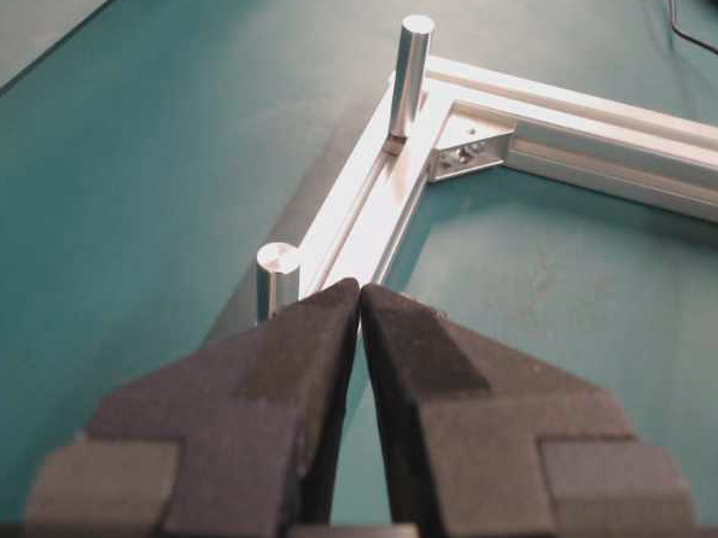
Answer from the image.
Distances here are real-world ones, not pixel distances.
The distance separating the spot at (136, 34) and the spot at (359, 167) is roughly 18.8 centimeters.
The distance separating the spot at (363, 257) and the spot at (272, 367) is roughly 19.5 centimeters.
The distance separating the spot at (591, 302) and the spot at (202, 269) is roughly 15.9 centimeters.
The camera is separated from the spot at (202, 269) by 31.1 centimeters.
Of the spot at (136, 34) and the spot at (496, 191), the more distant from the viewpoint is the spot at (136, 34).
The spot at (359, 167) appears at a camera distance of 32.1 centimeters.
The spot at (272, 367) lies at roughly 9.4 centimeters from the camera.
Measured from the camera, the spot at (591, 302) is 31.4 centimeters away.
